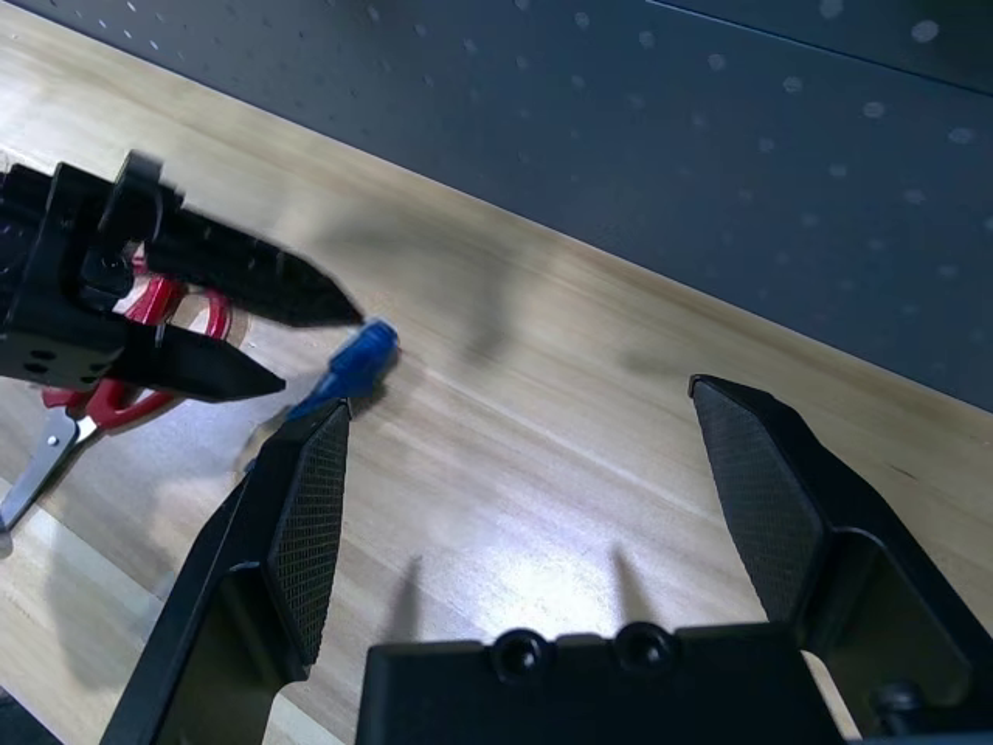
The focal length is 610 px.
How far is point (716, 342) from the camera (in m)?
0.250
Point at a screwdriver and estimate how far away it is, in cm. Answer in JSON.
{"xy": [352, 365], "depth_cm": 25.1}
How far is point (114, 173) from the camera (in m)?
0.317
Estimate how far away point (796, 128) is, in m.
0.181
